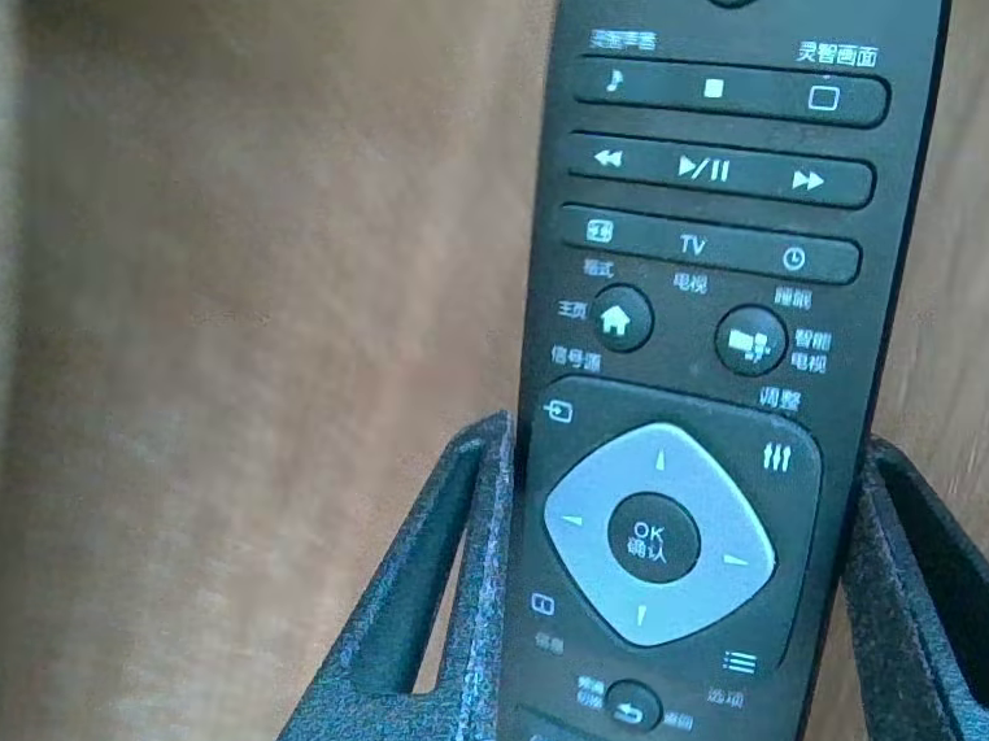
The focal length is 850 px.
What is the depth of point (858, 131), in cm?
10.3
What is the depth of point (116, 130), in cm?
17.1
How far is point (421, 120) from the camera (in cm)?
16.1
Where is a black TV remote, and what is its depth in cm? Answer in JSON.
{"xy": [740, 103], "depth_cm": 10.5}
